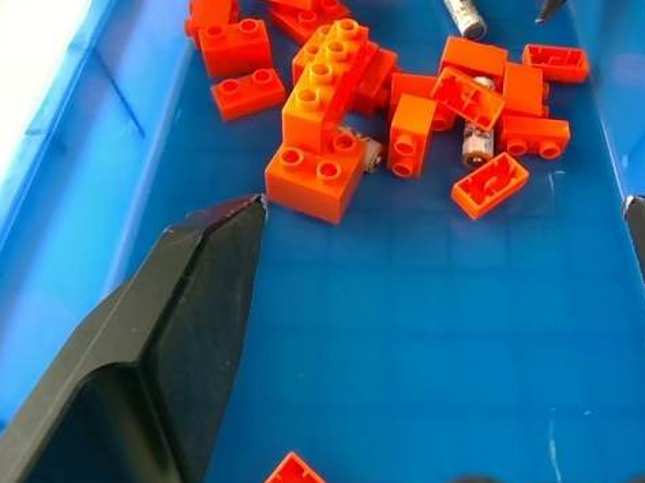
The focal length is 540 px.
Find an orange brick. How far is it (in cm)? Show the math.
Pixel: (416, 111)
Endpoints: (401, 176), (417, 98)
Size in the image = √((417 − 401)² + (176 − 98)²) = 80 px
True size ≈ 3.4 cm
Depth = focal length × true size / size in the image = 540 × 3.4 / 80 = 22.9 cm
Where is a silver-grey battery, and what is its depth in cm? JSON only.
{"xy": [458, 2], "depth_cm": 27.9}
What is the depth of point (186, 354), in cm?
6.7
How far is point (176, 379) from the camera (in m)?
0.064
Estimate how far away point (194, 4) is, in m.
0.259
